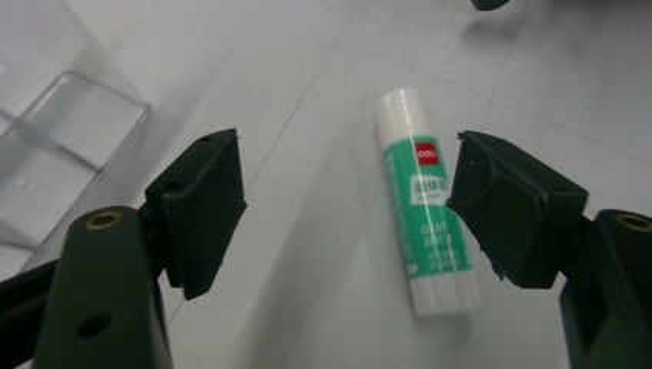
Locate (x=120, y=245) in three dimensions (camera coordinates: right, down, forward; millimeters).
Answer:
(-41, 12, 65)

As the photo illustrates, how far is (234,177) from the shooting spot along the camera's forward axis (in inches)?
4.07

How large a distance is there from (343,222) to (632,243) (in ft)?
0.347

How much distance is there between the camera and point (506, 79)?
0.186m

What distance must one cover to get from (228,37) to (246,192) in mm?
97

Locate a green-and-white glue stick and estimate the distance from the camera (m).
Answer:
[423,208], 0.133 m

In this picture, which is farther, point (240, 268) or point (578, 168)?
point (578, 168)

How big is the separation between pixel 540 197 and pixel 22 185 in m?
0.213

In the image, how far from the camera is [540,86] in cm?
18.5

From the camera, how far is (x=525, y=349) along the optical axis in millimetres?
139

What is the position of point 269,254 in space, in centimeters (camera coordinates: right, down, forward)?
(-2.5, 3.1, 15.1)

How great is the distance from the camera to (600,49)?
196mm

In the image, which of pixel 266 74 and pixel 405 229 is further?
pixel 266 74

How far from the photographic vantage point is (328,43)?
7.57 inches

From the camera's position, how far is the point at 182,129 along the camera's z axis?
0.564 ft

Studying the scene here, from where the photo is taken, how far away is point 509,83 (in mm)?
185

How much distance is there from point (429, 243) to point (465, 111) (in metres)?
0.087

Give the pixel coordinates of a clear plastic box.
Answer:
(62,145)

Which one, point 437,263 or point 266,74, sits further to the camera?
point 266,74
